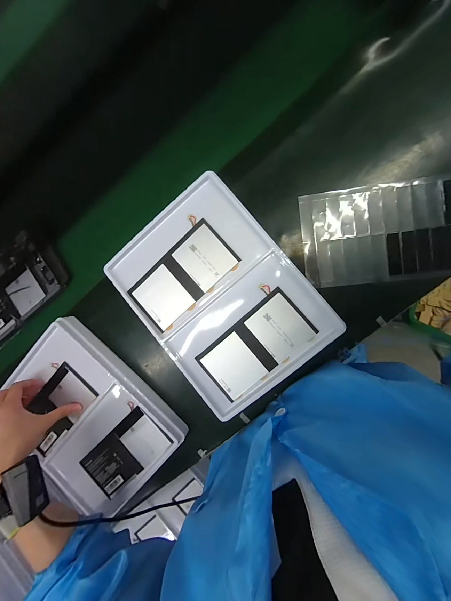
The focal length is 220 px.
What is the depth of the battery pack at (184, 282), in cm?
35.5
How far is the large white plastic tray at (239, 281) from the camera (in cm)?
34.8
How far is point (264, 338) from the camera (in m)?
0.338
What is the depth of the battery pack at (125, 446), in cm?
40.7
